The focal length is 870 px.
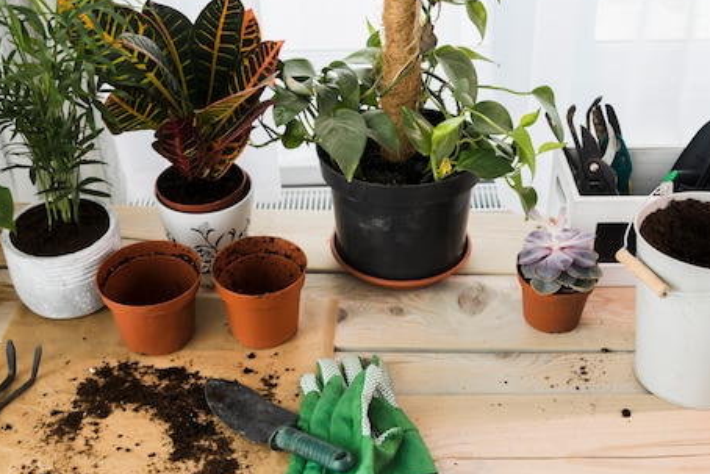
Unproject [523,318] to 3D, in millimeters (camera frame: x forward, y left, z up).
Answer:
(1162, -226, -109)

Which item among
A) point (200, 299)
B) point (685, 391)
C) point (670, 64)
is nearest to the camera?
point (685, 391)

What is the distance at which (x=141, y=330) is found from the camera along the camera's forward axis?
1.08m

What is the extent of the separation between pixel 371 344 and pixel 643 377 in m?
0.34

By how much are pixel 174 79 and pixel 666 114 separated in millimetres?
1038

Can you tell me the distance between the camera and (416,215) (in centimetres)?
114

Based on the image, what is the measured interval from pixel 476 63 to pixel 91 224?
2.64ft

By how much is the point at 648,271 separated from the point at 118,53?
67cm

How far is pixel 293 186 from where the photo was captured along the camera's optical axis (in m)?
1.88

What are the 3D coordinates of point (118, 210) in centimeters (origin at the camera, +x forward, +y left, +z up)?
(142, 38, 4)

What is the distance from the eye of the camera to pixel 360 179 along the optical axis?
1159 millimetres

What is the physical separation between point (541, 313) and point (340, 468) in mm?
364

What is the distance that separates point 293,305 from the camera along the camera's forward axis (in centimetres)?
110

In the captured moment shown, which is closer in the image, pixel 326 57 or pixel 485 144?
pixel 485 144

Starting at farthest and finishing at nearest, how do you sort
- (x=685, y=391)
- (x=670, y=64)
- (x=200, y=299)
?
(x=670, y=64) > (x=200, y=299) > (x=685, y=391)

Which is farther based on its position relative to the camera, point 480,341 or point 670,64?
point 670,64

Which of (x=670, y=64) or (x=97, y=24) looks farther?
(x=670, y=64)

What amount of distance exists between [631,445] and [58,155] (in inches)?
30.1

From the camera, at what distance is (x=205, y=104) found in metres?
1.16

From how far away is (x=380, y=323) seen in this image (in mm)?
1158

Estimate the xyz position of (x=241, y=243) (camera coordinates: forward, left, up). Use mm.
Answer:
(1133, 146, -8)

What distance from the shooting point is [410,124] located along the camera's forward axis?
1.09 metres

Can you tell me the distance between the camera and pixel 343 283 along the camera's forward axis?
124cm
